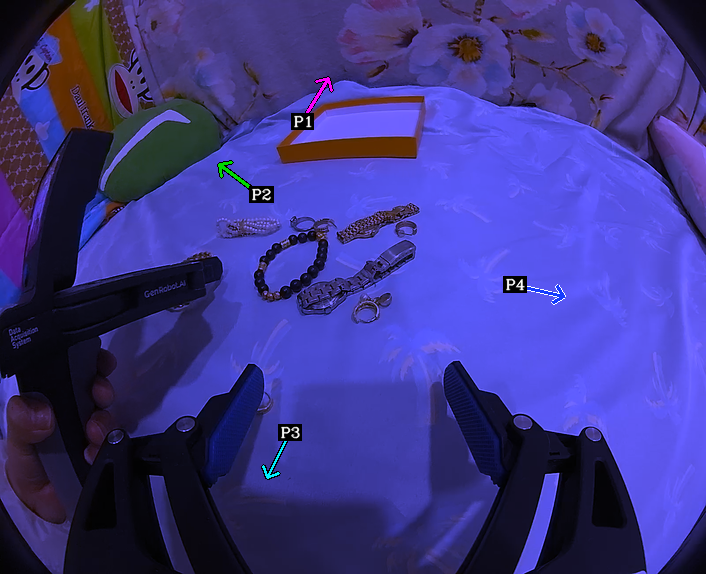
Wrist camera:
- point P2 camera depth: 426 mm
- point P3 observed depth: 103 mm
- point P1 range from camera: 461 mm
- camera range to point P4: 147 mm
